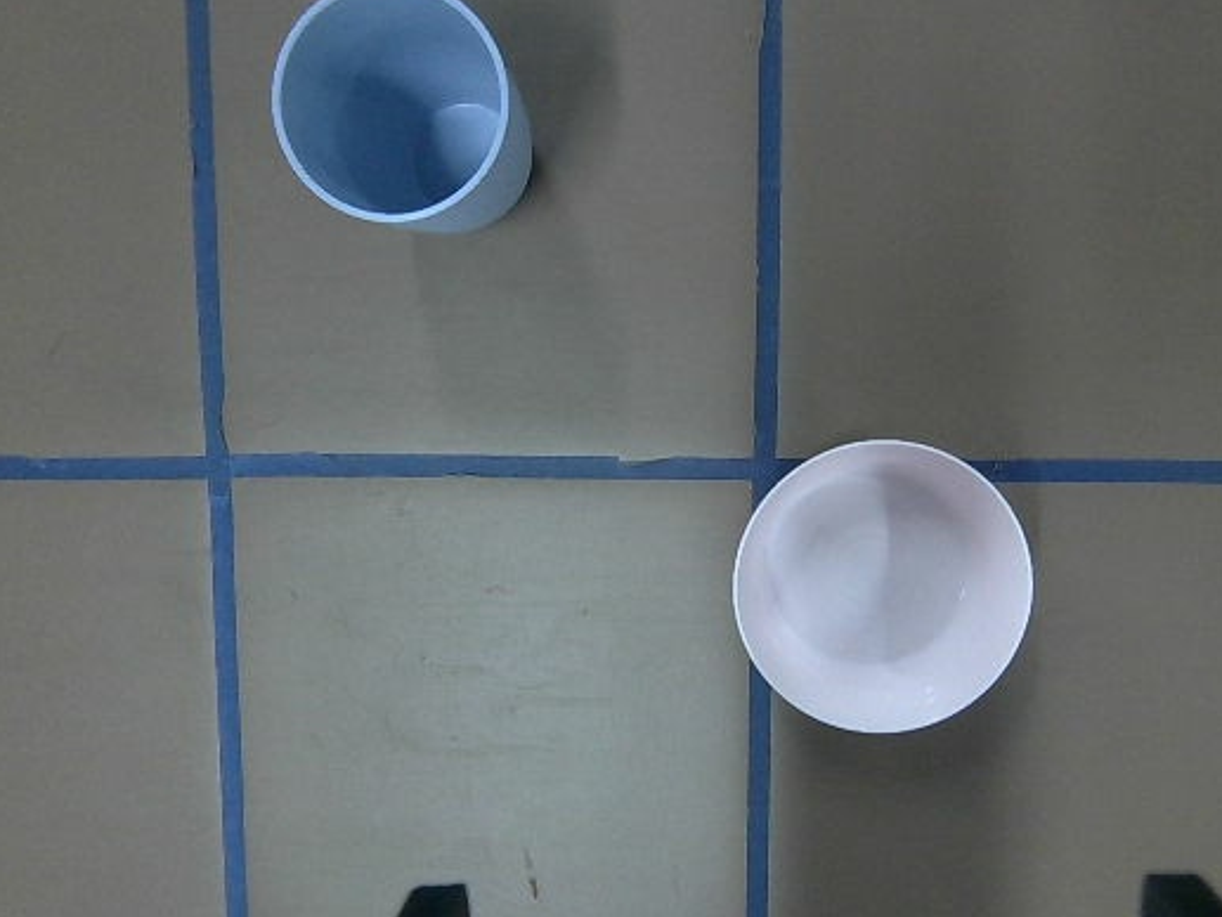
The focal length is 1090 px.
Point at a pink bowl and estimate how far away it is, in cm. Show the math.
Position in the image: (882, 582)
Edges: (733, 587), (1034, 587)
Span in pixels = 1034 - 733 = 301 px
Real span: about 12.4 cm
Distance = focal length * real span / span in pixels = 1090 * 12.4 / 301 = 44.9 cm
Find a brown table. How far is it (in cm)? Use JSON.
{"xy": [495, 722], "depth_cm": 49.5}
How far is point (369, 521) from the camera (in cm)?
48.5
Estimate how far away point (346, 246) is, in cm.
47.2
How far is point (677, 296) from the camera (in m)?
0.471
